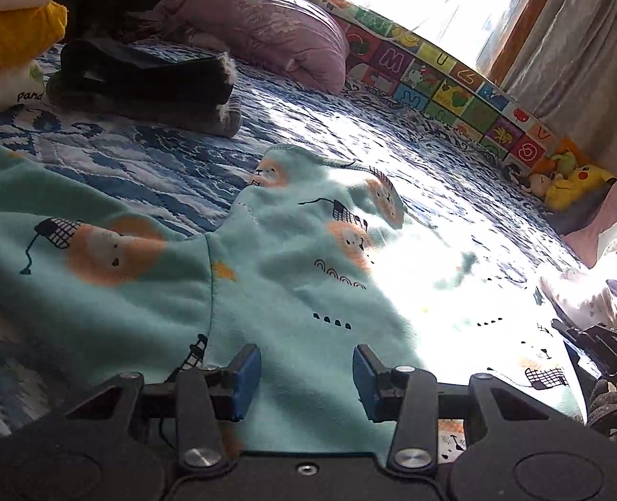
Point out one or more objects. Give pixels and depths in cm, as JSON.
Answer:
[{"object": "blue-and-white quilt", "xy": [153, 172], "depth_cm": 27.9}, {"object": "pink pillow", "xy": [268, 24], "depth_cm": 96.5}, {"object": "alphabet bumper", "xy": [441, 81], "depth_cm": 148.3}]

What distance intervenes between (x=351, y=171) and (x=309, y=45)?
2.814 ft

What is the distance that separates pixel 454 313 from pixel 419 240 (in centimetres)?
11.5

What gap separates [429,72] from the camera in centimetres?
147.0

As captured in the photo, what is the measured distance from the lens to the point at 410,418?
0.072 m

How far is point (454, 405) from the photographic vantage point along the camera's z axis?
0.087m

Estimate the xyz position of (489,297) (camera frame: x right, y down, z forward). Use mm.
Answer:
(210, 52, 374)

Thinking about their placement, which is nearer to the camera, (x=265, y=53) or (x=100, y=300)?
(x=100, y=300)

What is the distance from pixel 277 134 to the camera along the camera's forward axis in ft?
1.708

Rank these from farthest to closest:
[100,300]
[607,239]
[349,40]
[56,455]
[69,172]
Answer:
[349,40] > [607,239] > [69,172] > [100,300] > [56,455]

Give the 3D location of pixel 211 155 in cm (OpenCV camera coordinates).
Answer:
(-10.1, -10.1, 35.7)

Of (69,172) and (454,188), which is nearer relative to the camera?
(69,172)

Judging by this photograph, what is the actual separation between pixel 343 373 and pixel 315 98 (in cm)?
94.9

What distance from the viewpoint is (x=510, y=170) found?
1636mm

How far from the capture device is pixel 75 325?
12.7cm

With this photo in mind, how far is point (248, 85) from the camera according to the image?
778 millimetres

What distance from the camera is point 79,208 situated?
0.624 feet

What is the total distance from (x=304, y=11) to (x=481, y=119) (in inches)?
40.20
